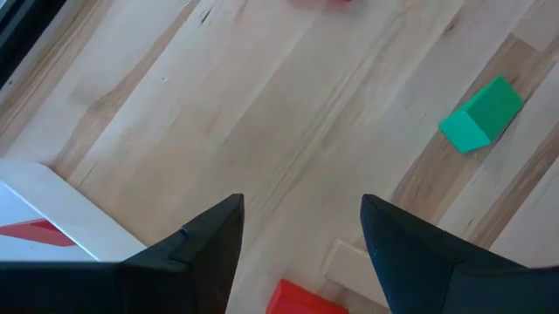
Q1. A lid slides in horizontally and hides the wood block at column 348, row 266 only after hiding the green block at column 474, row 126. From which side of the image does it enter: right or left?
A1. right

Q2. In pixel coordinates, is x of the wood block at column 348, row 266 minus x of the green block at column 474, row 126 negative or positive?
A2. negative

